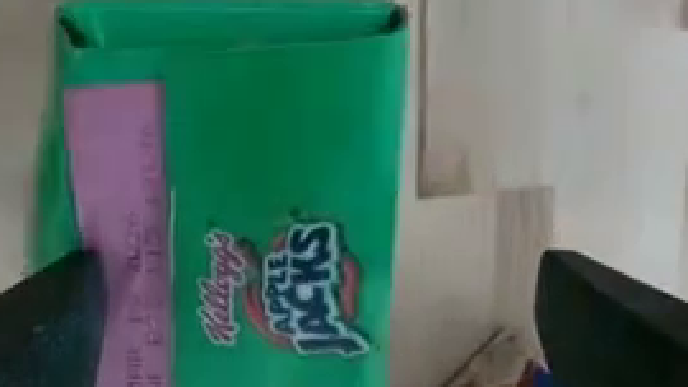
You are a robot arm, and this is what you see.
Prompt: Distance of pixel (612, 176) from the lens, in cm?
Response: 25.7cm

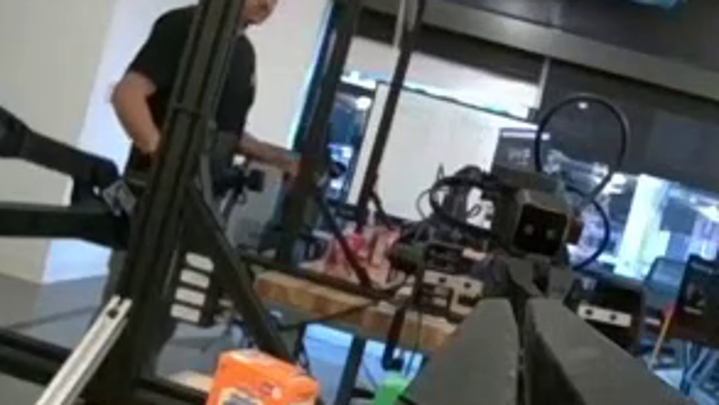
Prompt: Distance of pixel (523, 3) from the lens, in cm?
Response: 468.2cm

